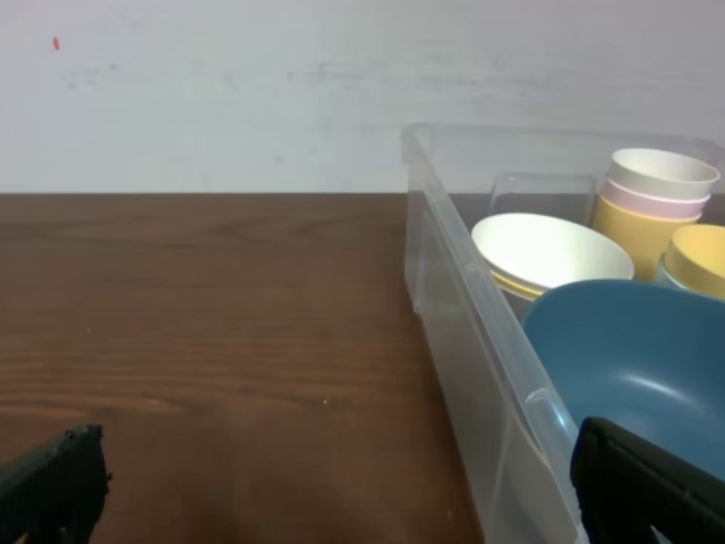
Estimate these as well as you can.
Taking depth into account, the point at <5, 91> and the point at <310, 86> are 32.4 centimetres apart.
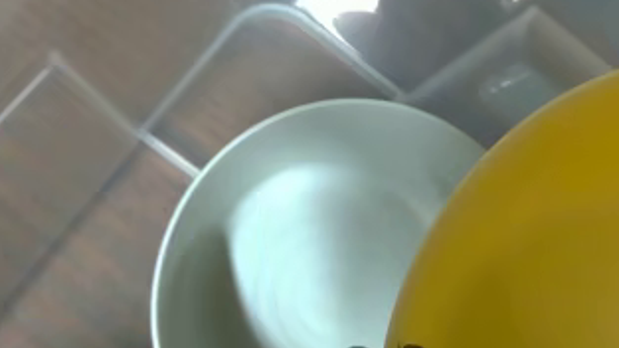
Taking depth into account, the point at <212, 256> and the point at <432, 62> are 10.2 centimetres apart.
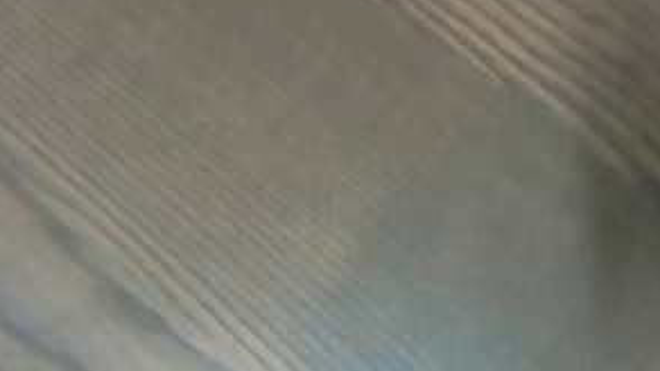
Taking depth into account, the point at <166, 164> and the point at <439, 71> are 14.6 centimetres apart.
